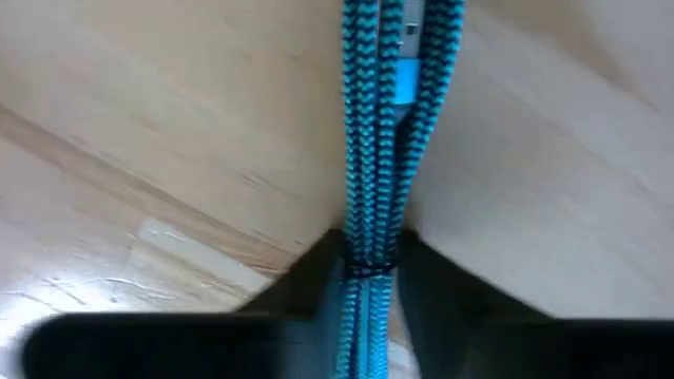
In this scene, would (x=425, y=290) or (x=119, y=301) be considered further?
(x=119, y=301)

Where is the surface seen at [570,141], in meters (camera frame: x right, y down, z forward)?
(0.056, -0.011, 0.081)

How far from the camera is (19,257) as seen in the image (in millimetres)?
108

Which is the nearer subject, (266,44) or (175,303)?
(266,44)

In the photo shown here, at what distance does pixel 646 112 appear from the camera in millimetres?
78

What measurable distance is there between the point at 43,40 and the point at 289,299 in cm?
8.8

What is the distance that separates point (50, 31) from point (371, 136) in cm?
8.3

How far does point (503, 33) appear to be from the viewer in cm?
7.3

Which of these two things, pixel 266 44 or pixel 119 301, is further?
pixel 119 301

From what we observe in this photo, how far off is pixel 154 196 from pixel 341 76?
0.064m

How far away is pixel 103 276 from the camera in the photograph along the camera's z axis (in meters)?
0.110

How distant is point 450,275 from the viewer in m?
0.075

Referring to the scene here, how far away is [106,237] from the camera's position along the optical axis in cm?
10.5

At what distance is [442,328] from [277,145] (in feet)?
0.196

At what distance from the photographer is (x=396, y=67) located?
0.081 metres

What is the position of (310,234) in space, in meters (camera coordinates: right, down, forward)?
(-0.008, 0.014, 0.103)

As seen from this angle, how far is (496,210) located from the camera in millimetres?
89

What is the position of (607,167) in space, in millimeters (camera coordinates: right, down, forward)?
(67, -5, 83)

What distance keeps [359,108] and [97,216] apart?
0.084 meters

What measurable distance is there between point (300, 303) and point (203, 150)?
5.3 centimetres

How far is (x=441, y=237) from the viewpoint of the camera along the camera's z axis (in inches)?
3.67
